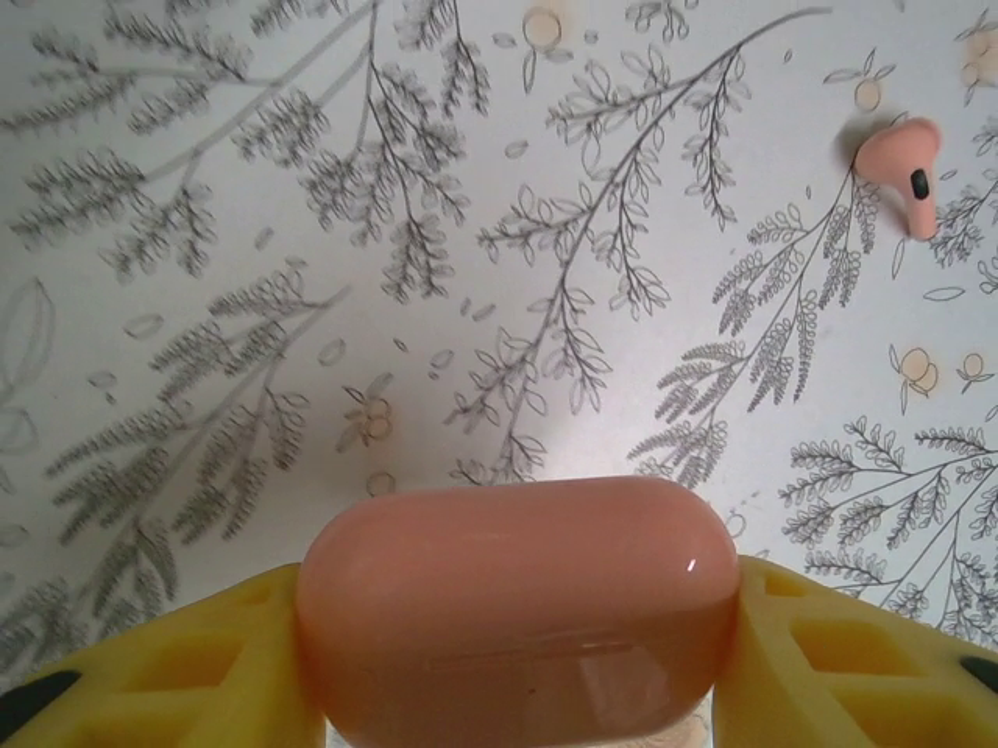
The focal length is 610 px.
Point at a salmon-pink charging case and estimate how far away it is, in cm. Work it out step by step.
Position in the image: (535, 614)
Edge pixels: (299, 629), (735, 603)
Apparent size = sqrt((735 - 299)^2 + (629 - 603)^2) = 437 px
True size: about 5.4 cm
Distance = focal length * true size / apparent size = 610 * 5.4 / 437 = 7.5 cm
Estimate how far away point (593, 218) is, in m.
0.14
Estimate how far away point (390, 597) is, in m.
0.07
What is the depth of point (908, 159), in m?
0.15
